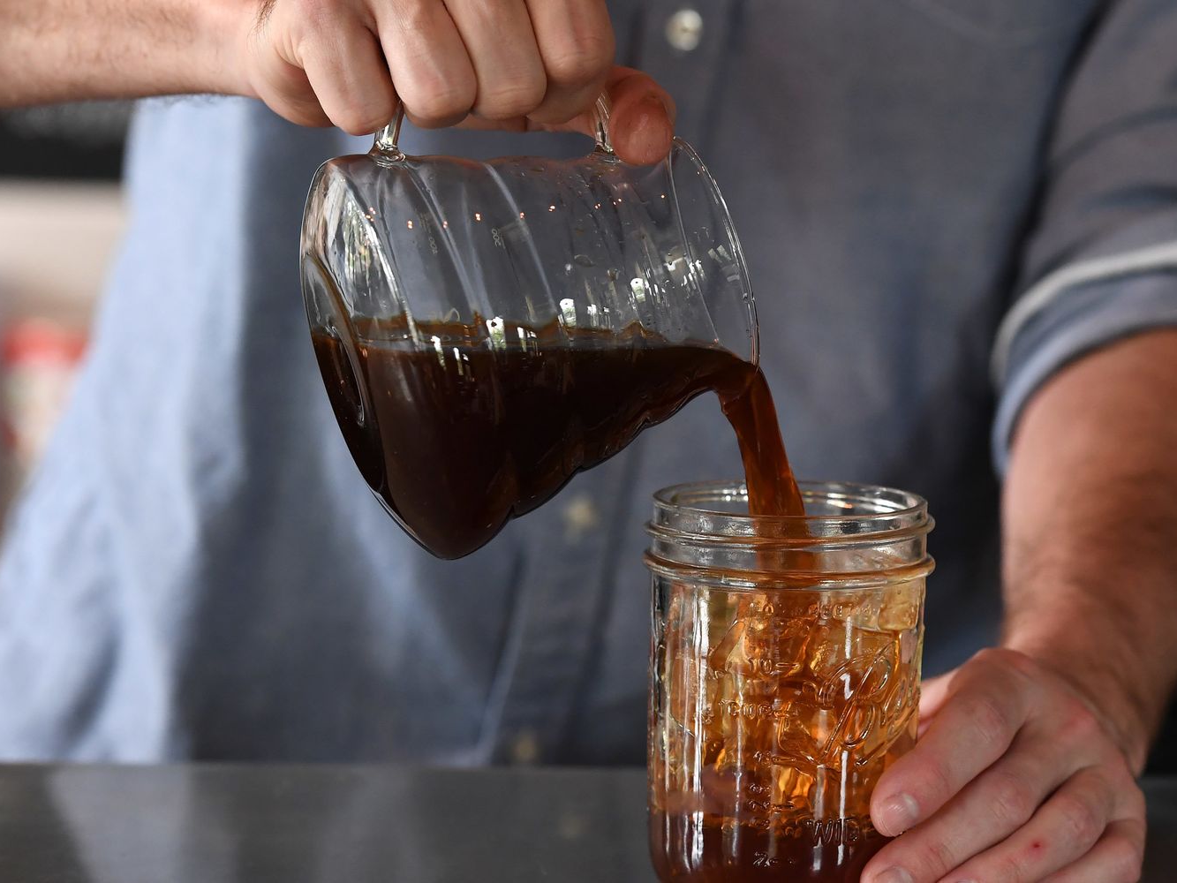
Does the carafe handle at x=397, y=124 sit beyond the 40 cm mark from the camera? Reply YES or NO. Answer: YES
What's the z-distance of the jar rim at x=807, y=528 from the camera? No need to be exact. Tell me briefly. Answer: The z-distance from the camera to the jar rim at x=807, y=528 is 68 cm.
Would you say pixel x=283, y=314 is behind the glass carafe at x=510, y=317, depth-wise, from the camera's view? Reply YES or NO. Answer: YES
Is the camera more than 50 cm away from pixel x=554, y=88? Reply YES or NO. Answer: YES
